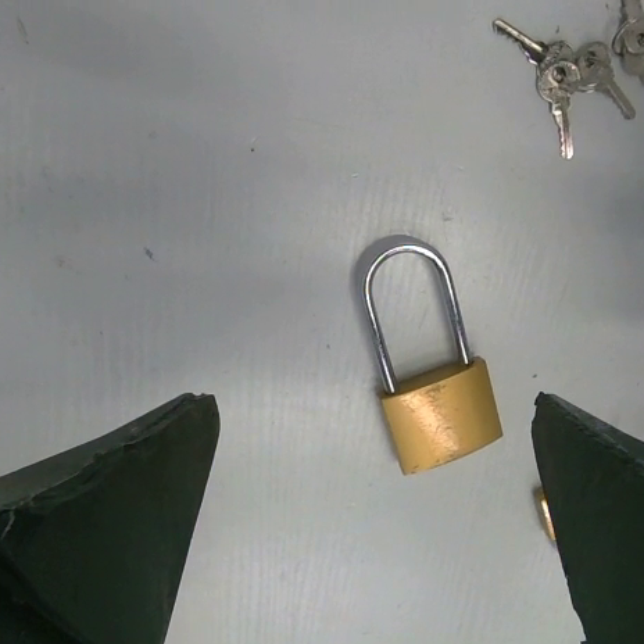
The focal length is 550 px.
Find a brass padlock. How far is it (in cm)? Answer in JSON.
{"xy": [443, 417], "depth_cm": 26.9}
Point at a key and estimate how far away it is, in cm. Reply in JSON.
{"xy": [594, 61], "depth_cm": 25.3}
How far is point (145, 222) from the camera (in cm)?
22.7
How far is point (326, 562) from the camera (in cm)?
29.6
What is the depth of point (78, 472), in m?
0.089
